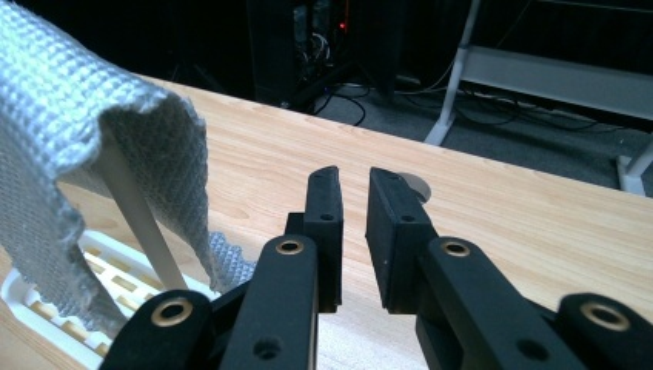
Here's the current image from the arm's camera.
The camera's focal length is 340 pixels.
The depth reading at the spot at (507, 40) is 153 centimetres.
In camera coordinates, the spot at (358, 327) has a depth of 21 centimetres.
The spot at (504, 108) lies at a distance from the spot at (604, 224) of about 166 centimetres.
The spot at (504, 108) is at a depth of 172 centimetres.
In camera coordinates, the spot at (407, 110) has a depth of 173 centimetres.
